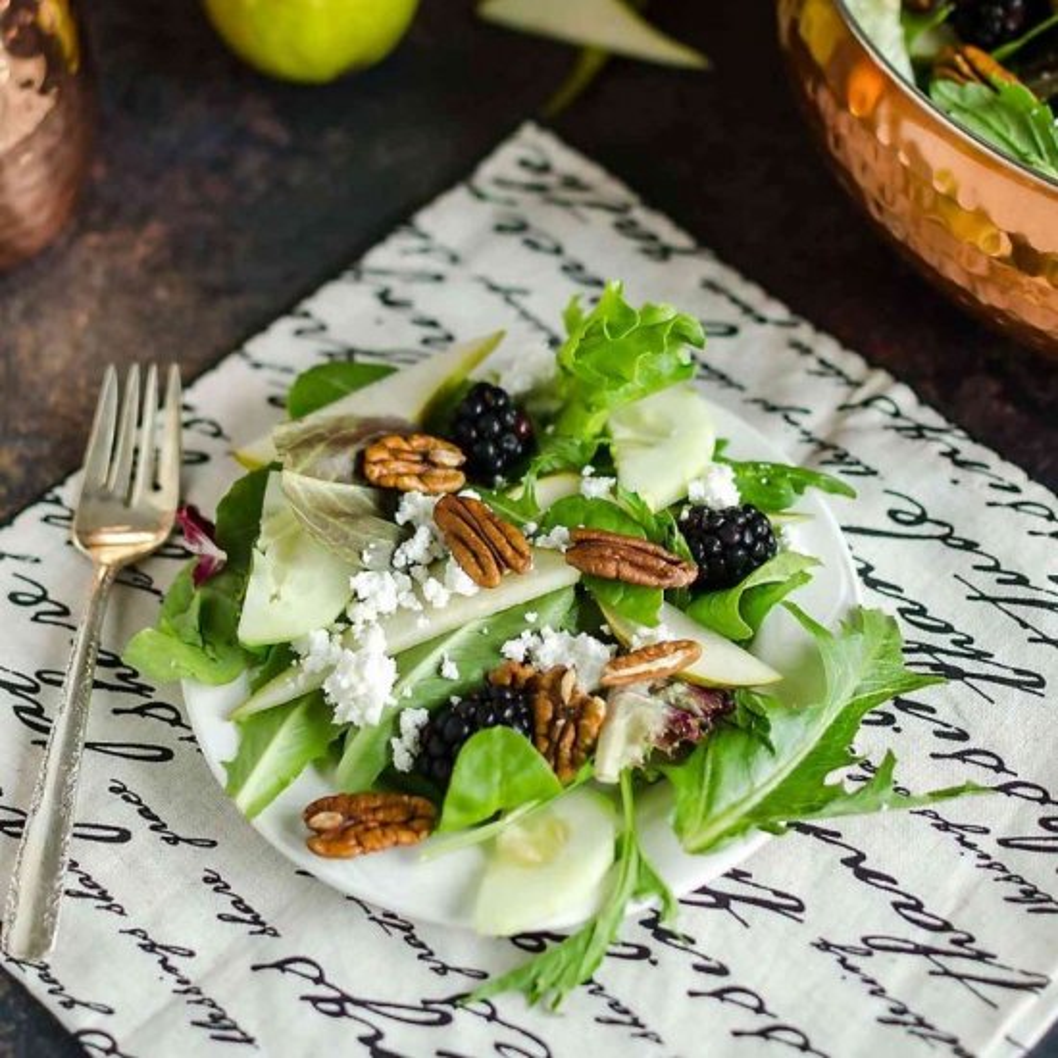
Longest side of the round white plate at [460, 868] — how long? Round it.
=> Around 16 cm.
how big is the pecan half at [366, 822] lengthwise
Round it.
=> Around 3 cm.
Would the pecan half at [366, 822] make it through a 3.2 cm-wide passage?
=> Yep.
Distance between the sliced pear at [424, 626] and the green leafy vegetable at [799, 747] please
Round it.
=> Around 10 cm.
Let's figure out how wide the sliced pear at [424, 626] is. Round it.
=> Around 3 cm.
